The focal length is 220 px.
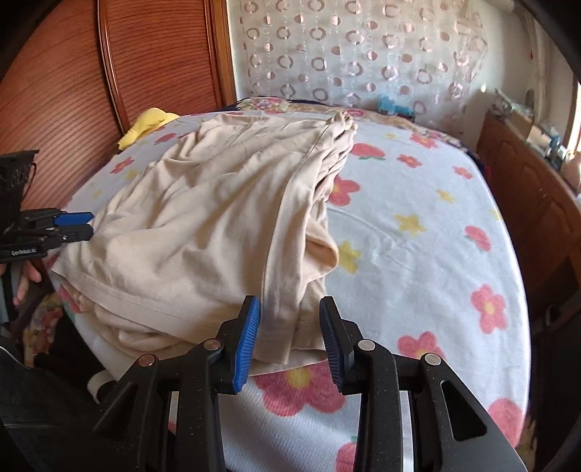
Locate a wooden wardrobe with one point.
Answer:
(73,90)

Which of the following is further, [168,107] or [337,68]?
[337,68]

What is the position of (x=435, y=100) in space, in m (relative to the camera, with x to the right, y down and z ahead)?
(1.186, -1.207, 1.239)

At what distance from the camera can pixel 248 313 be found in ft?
0.309

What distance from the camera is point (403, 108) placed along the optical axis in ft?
4.505

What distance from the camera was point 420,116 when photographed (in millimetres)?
1405

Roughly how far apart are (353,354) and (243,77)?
2.362m

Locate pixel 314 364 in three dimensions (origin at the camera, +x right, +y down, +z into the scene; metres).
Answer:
(0.014, 0.063, 0.113)

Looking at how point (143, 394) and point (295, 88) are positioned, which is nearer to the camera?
point (143, 394)

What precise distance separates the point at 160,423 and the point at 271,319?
0.076 m

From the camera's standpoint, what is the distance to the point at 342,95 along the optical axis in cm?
156.1

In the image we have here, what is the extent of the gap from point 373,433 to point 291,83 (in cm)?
218.8

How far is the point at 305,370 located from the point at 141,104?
1161mm

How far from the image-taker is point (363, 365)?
68mm

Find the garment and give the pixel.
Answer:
(203,224)

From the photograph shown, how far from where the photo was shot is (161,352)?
0.117 metres

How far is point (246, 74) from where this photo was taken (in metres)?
1.650

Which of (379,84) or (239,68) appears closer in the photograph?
(379,84)

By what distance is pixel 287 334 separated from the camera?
111 mm
